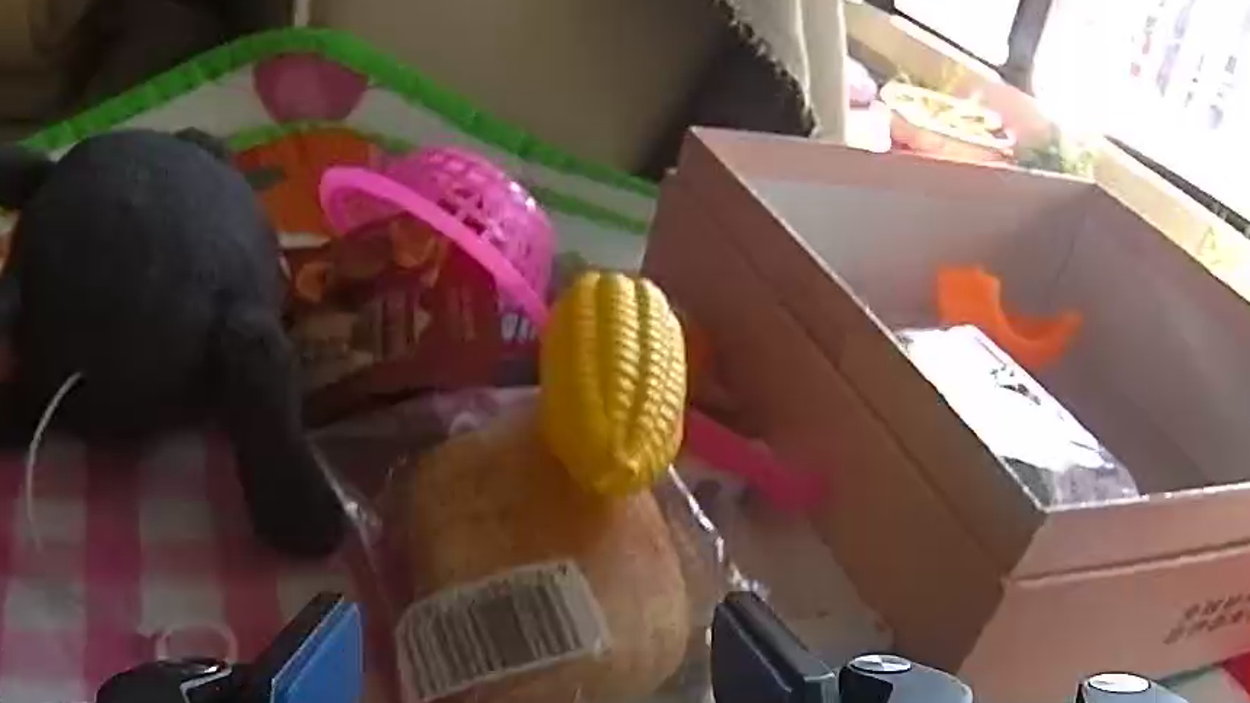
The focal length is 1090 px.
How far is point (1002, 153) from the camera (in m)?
2.319
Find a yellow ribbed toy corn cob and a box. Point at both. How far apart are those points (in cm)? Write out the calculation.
Yellow ribbed toy corn cob: pixel (614, 368), depth ≈ 21.5 cm
Box: pixel (791, 250), depth ≈ 28.6 cm
Difference across the image ≈ 6.2 cm
Depth difference = 28.6 - 21.5 = 7.1 cm
Straight-line distance = √(difference across the image² + depth difference²) = √(6.2² + 7.1²) = 9.4 cm
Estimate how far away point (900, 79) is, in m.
2.932
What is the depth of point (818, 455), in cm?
26.9
